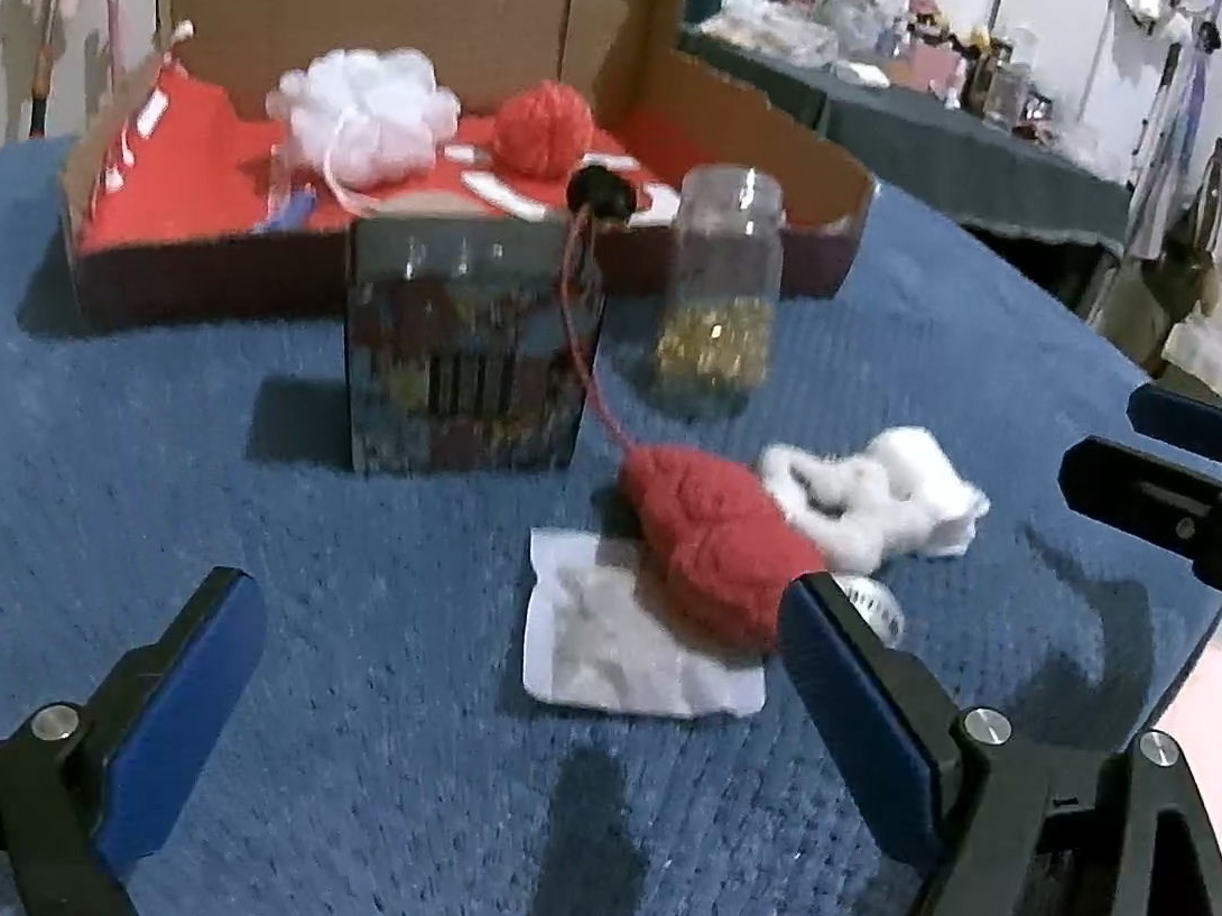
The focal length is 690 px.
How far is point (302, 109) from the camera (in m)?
0.321
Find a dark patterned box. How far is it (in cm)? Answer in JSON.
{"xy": [463, 378], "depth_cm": 18.4}
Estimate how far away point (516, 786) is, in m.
0.128
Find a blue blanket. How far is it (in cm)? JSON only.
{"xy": [425, 895], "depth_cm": 10.7}
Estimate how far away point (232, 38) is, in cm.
39.2
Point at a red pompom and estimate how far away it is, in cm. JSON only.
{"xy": [544, 125], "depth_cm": 37.2}
